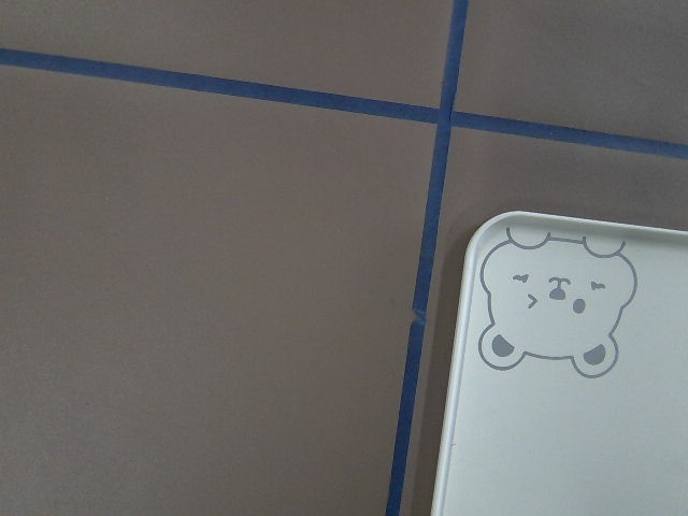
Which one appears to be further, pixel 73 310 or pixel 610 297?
pixel 610 297

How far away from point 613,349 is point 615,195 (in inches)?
4.30

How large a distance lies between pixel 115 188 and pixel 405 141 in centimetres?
19.2

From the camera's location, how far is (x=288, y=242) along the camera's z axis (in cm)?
33.3

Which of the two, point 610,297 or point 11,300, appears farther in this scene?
point 610,297

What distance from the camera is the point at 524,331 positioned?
0.35m

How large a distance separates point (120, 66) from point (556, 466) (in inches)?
15.79

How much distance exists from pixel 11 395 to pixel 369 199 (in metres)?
0.27

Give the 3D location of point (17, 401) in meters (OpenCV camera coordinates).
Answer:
(-0.216, 0.093, 0.329)

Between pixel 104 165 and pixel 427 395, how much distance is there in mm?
264

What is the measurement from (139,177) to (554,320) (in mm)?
296

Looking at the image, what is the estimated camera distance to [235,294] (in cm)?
33.4

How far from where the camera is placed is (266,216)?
0.33m

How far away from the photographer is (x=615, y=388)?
1.170 feet

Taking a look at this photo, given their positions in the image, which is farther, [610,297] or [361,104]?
[610,297]

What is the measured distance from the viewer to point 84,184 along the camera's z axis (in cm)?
32.1

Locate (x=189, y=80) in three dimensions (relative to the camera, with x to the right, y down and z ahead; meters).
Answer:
(-0.099, -0.116, 0.321)

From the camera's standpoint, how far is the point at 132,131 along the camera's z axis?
321 mm

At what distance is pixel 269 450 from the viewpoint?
1.127 ft

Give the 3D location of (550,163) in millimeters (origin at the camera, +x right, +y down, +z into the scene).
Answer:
(141, -66, 342)

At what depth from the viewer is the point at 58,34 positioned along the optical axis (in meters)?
0.31
